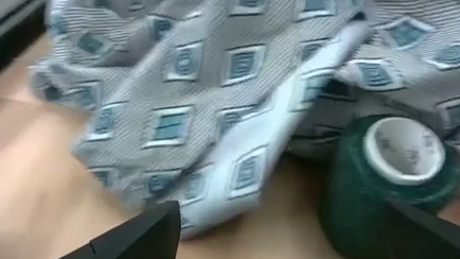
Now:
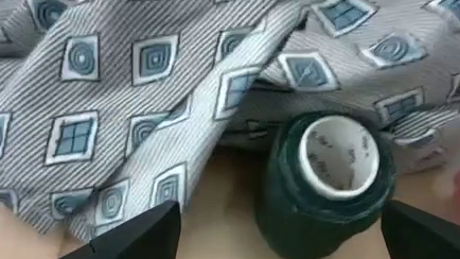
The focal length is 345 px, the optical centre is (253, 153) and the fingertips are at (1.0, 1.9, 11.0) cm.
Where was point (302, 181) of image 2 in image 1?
[370, 167]
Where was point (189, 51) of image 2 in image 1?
[273, 58]
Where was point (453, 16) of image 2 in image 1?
out of view
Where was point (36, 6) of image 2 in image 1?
[154, 23]
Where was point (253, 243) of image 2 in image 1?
[318, 244]
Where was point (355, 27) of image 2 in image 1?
[416, 43]
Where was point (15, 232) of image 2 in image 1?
[108, 211]
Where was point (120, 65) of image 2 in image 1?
[215, 68]
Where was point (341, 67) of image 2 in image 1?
[406, 69]
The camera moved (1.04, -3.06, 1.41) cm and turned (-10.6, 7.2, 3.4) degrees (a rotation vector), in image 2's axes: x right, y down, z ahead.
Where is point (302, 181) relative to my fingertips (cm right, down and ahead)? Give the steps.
Match in image 1: (370, 167)
Lens distortion: small
With the camera's turn undone = (370, 167) rotated by (10.6, -7.2, -3.4) degrees = (323, 98)
Parallax in y = 98 - 181 = -83 px
Pixels from centre = 98 - 153 = -55 px
Depth = (focal length × move down - pixels from centre × move ahead) / parallax = (345 × (-3.06) - (-55) × 1.41) / (-83) = (-1055.7 - (-77.55)) / (-83) = -978.15 / (-83) = 11.8 cm
Right of the camera = (x - centre x) × depth / focal length = (302 - 253) × 11.8 / 345 = 1.7 cm
Down from the camera = (y - centre y) × depth / focal length = (181 - 153) × 11.8 / 345 = 1.0 cm
Offset = (right, down, depth) - fingertips = (1.7, 1.0, 11.8) - (1.0, 1.9, 11.0) = (0.7, -0.9, 0.8) cm
Between the fingers? maybe
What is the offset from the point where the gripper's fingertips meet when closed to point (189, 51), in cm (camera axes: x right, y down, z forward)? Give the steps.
Match in image 1: (273, 58)
Lens distortion: small
With the camera's turn undone = (273, 58) rotated by (10.6, -7.2, -3.4) degrees = (221, -15)
Parallax in y = -15 - 51 = -66 px
Pixels from centre = -15 - 153 = -168 px
Depth = (focal length × move down - pixels from centre × move ahead) / parallax = (345 × (-3.06) - (-168) × 1.41) / (-66) = (-1055.7 - (-236.88)) / (-66) = -818.82 / (-66) = 12.4 cm
Right of the camera = (x - centre x) × depth / focal length = (189 - 253) × 12.4 / 345 = -2.3 cm
Down from the camera = (y - centre y) × depth / focal length = (51 - 153) × 12.4 / 345 = -3.7 cm
Offset = (right, down, depth) - fingertips = (-2.3, -3.7, 12.4) - (1.0, 1.9, 11.0) = (-3.3, -5.6, 1.4) cm
Between the fingers? no
